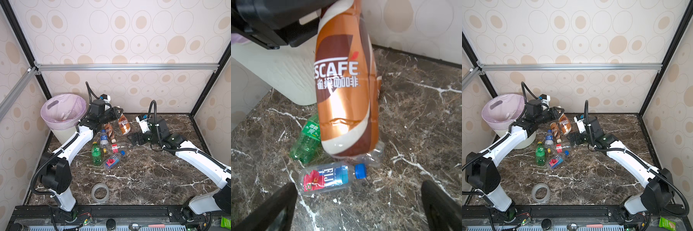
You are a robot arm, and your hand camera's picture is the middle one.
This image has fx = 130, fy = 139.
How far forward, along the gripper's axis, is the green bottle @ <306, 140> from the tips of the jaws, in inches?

8.7 inches

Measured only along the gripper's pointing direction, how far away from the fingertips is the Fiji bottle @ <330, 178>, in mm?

137 millimetres

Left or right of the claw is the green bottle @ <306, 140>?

left

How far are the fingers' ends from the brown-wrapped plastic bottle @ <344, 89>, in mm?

68 millimetres

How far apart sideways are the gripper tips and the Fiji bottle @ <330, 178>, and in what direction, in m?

0.061 metres to the left

